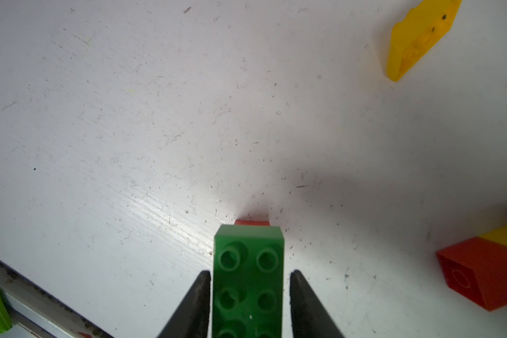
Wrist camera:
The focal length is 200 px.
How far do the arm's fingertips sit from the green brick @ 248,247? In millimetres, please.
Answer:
I'd put it at 22 millimetres.
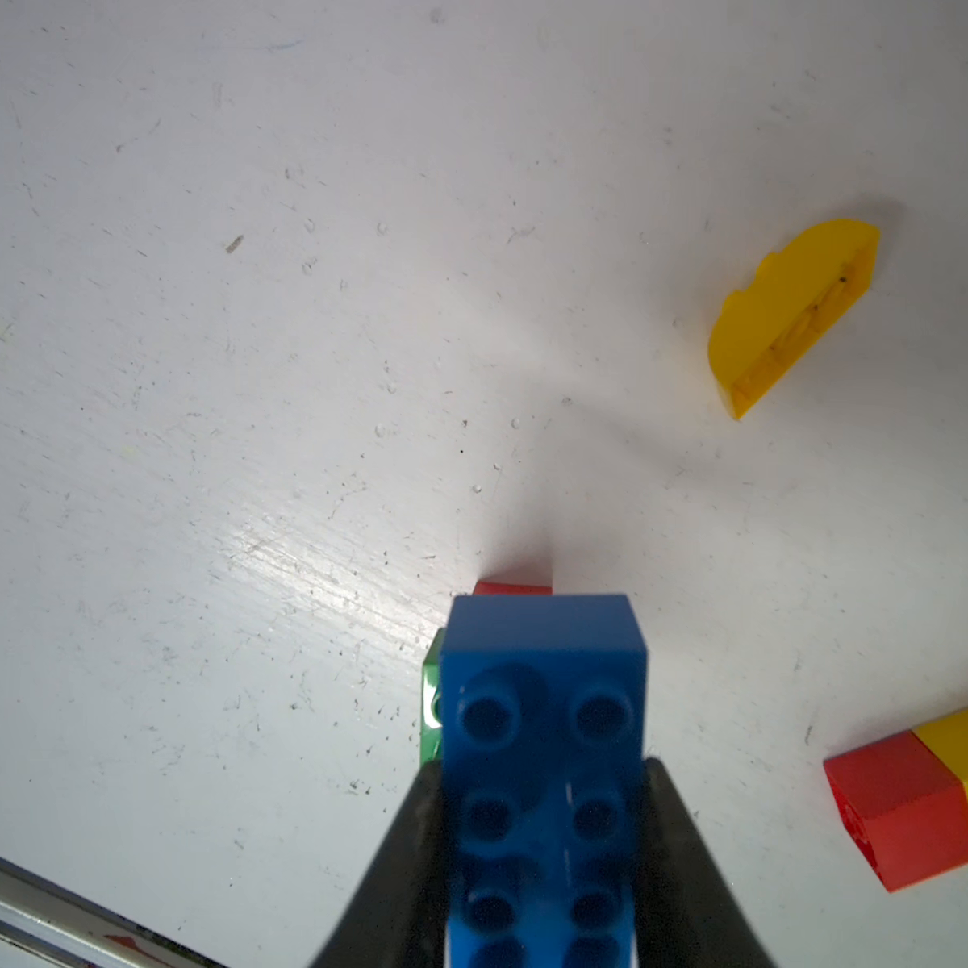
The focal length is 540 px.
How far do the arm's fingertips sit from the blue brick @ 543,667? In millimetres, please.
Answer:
I'd put it at 29 millimetres.
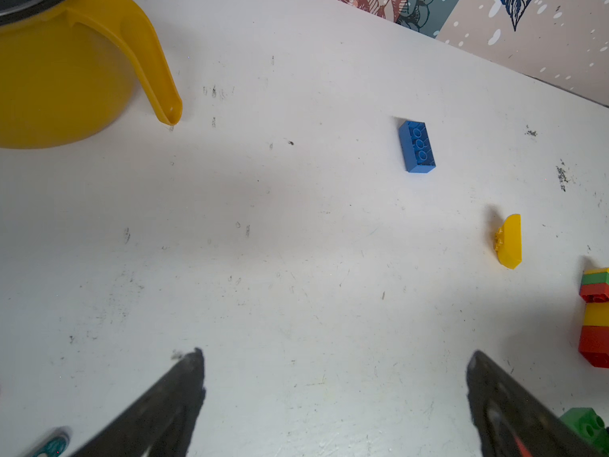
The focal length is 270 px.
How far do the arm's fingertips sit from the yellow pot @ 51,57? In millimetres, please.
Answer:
I'd put it at 234 millimetres.
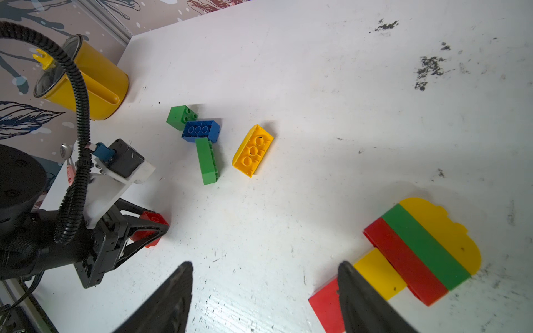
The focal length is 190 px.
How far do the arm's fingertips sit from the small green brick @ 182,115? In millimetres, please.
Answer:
I'd put it at 320 millimetres.
